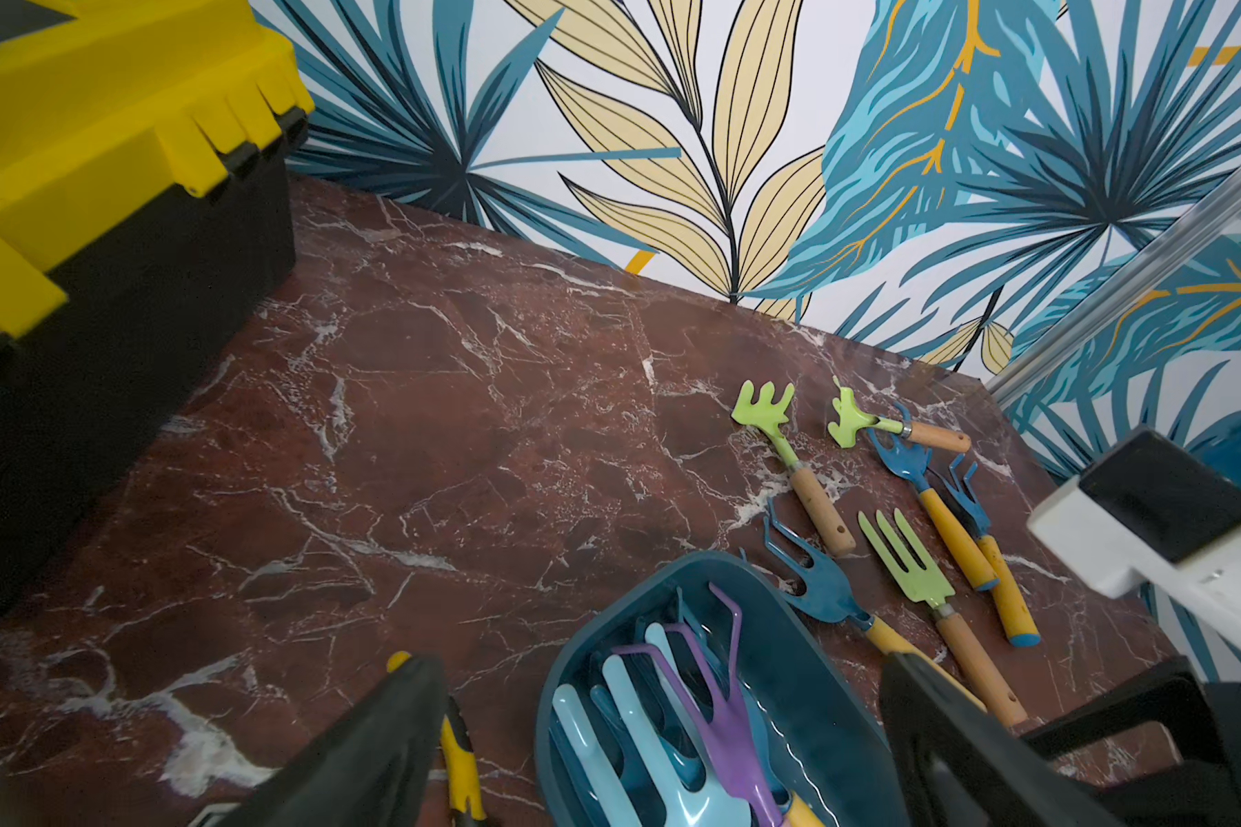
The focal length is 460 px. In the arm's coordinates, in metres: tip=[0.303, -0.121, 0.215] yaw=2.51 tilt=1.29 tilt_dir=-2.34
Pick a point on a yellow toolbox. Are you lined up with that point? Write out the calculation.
Yellow toolbox: pixel (154, 96)
Where the gripper would land, going straight down: (486, 810)
Offset right in the picture ≈ -0.227 m
Offset up in the picture ≈ 0.210 m
Picture right, in the arm's axes = (cos(yaw), sin(yaw)) = (cos(2.51), sin(2.51)) = (-0.807, 0.590)
Picture up, in the arm's axes = (-sin(yaw), cos(yaw)) = (-0.590, -0.807)
Move = offset right · picture right + offset up · picture up = -0.227 · (-0.807, 0.590) + 0.210 · (-0.590, -0.807) = (0.059, -0.303) m
Goal = tip + move = (0.303, -0.121) + (0.059, -0.303) = (0.362, -0.424) m
Length of the move = √(0.059² + (-0.303)²) = 0.309 m
Lined up (within 0.02 m)? 0.309 ≥ 0.02, so no
